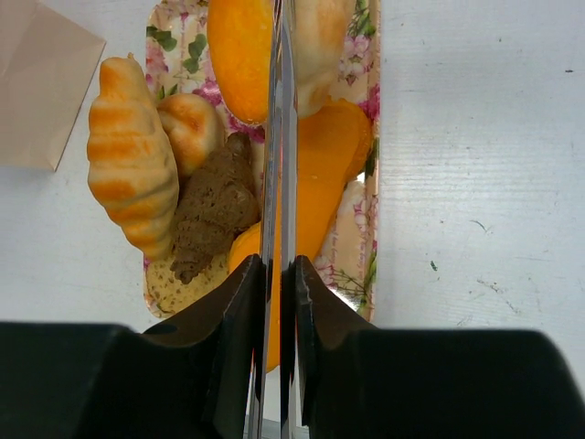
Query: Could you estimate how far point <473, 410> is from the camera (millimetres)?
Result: 30 mm
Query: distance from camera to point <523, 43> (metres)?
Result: 0.26 m
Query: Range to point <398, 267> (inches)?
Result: 11 in
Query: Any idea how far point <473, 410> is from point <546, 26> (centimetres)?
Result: 32 cm
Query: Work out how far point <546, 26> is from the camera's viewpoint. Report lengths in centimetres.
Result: 25 cm
